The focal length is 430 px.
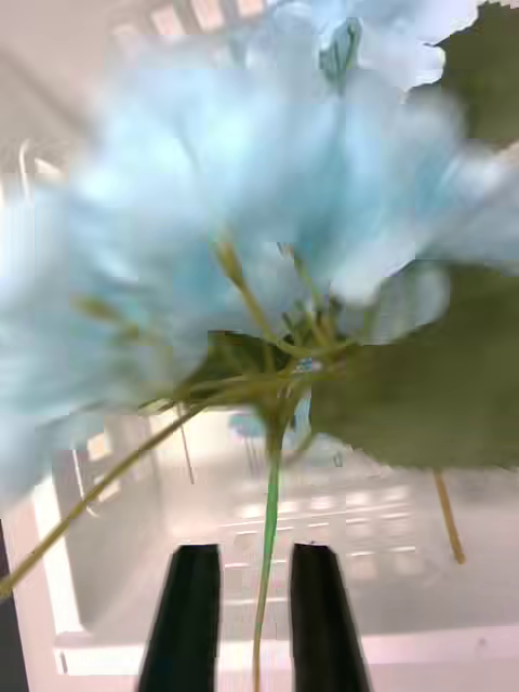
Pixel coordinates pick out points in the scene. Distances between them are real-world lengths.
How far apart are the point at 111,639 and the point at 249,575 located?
0.257ft

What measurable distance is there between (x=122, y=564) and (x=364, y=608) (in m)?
0.141

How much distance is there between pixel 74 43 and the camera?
24.7cm

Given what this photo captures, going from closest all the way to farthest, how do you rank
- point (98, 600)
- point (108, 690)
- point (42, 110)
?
point (98, 600) → point (42, 110) → point (108, 690)

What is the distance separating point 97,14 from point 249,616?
1.102 feet

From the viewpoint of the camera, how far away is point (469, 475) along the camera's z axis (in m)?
0.281

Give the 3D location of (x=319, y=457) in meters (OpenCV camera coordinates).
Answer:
(0.044, 0.079, 0.301)

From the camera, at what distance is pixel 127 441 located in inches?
11.43

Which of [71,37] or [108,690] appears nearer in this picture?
[71,37]

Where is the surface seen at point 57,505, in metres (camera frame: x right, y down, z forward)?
(-0.108, 0.086, 0.227)

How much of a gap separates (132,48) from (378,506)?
0.337 metres

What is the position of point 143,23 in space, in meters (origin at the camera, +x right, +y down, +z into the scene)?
(-0.067, -0.190, 0.246)

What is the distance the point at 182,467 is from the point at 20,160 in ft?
0.747

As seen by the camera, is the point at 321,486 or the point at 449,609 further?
the point at 321,486

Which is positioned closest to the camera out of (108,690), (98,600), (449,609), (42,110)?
(449,609)

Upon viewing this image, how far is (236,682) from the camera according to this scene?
32.0 centimetres

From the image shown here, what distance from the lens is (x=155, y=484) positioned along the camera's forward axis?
30.5 cm

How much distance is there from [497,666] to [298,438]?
8.11 inches

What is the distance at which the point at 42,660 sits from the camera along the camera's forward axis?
1.161ft

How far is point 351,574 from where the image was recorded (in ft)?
0.749

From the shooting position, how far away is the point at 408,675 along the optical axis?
30.0 centimetres

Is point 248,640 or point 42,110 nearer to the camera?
point 248,640

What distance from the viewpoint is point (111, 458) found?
0.889ft
